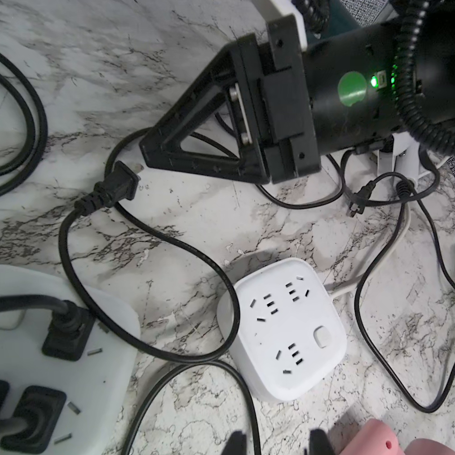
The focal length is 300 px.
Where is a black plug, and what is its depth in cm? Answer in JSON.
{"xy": [118, 186], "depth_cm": 21.4}
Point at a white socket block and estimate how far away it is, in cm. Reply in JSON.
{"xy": [289, 347], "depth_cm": 23.2}
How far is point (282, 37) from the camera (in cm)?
13.6
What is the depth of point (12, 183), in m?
0.196
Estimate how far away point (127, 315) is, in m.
0.184
